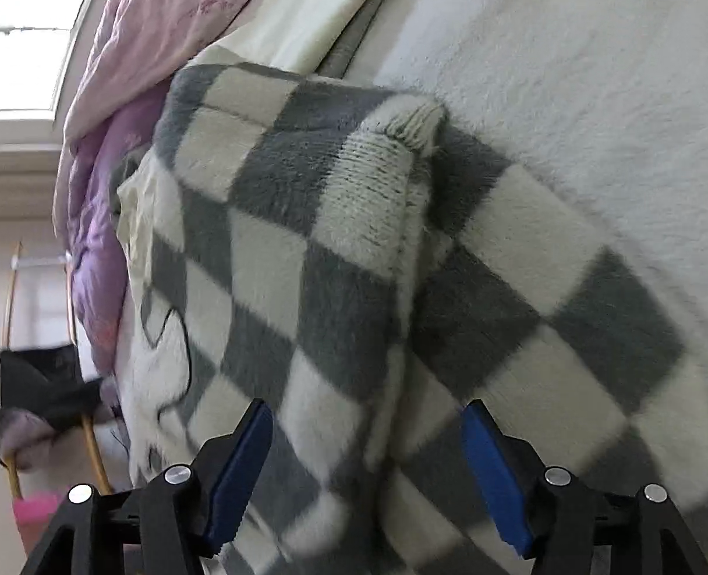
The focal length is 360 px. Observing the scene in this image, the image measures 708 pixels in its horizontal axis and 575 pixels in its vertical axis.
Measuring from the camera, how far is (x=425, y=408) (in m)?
0.12

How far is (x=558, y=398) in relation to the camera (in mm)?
87

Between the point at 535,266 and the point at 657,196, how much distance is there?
1.71 inches

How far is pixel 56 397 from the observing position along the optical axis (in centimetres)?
115.0

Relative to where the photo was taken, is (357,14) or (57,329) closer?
(357,14)

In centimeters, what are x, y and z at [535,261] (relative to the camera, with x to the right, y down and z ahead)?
(5.3, -0.8, 9.6)

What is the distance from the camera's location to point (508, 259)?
0.337 feet

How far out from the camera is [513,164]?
0.329 feet

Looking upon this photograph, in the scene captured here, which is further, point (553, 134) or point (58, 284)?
point (58, 284)

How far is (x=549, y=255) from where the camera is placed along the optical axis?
93 millimetres

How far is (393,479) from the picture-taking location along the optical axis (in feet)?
0.44

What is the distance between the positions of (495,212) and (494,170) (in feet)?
0.05

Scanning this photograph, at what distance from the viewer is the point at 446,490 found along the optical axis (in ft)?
0.38

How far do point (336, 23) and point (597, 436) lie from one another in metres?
0.22

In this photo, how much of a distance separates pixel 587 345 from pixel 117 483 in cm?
167.4

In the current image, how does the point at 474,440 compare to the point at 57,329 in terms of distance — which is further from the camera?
the point at 57,329

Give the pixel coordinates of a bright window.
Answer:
(9, 29)

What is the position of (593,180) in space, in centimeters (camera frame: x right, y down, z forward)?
(6.6, -3.2, 8.2)
